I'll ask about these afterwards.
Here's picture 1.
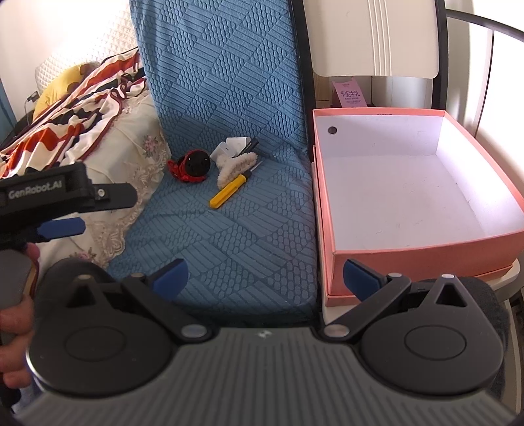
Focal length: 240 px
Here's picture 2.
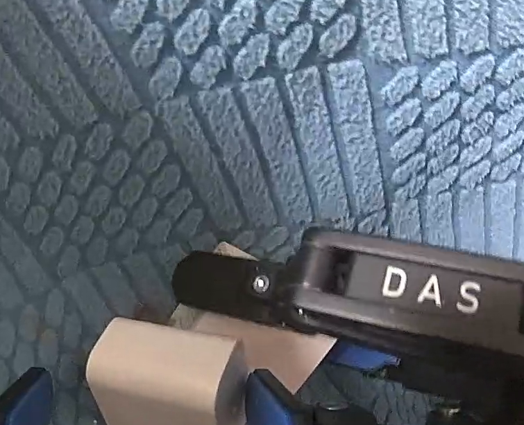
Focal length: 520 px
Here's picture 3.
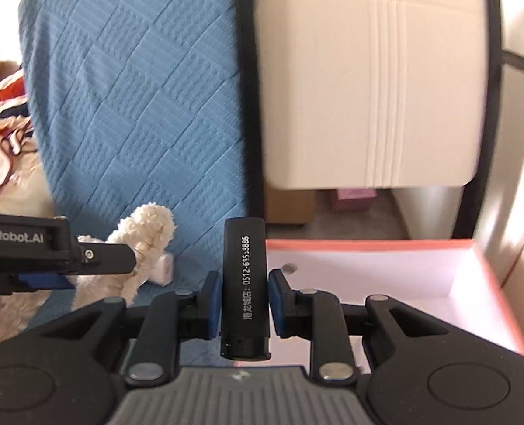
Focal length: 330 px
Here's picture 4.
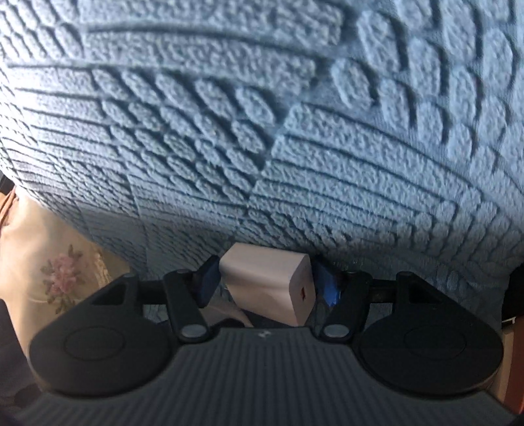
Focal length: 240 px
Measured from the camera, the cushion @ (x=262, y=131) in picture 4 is 8 cm away.
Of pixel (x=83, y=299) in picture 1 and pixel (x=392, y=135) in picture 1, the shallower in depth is pixel (x=83, y=299) in picture 1.
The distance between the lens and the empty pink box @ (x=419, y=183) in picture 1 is 40 cm.
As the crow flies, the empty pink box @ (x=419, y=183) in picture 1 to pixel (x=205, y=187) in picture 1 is 46 cm.
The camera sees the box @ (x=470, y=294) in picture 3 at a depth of 36 cm.
